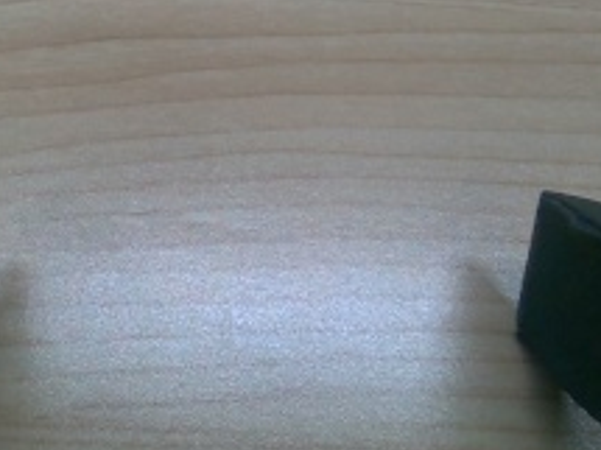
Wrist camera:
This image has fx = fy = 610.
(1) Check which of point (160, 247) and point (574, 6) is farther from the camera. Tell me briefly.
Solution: Point (574, 6), by depth.
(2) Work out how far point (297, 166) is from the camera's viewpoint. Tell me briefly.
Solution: Somewhere near 0.122 metres.
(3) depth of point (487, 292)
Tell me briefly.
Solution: Roughly 0.119 metres.
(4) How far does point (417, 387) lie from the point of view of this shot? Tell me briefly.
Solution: It's 0.110 metres away.
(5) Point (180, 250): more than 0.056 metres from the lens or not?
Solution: yes
